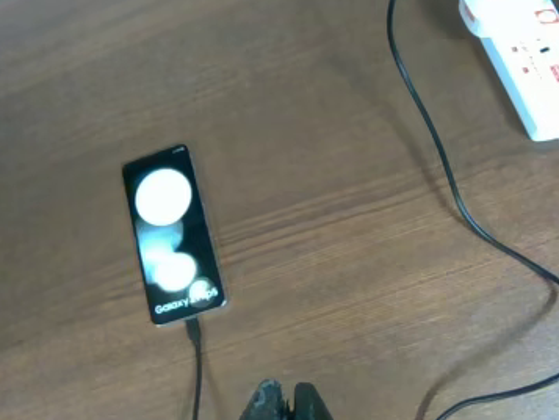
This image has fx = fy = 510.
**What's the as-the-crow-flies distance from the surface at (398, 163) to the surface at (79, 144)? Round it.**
33 centimeters

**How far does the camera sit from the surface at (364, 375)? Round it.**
41 centimeters

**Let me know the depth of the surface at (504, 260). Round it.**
42 centimeters

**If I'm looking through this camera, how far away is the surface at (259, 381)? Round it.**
43 centimeters

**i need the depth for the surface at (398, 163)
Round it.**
46 centimeters

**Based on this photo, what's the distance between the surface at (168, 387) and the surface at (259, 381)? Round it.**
8 centimeters

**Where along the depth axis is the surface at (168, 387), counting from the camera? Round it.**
44 centimeters

